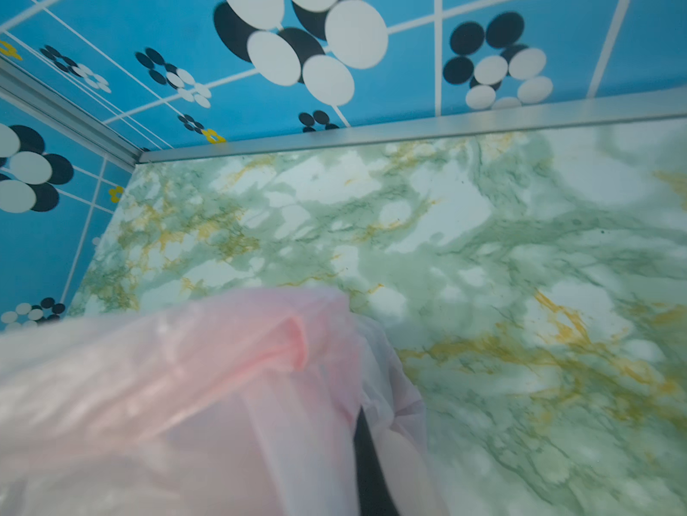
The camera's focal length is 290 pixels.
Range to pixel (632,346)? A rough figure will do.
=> 16cm
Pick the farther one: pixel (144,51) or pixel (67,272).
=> pixel (67,272)
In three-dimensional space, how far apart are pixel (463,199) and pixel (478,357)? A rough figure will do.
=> 11cm
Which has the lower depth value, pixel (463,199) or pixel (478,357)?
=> pixel (478,357)
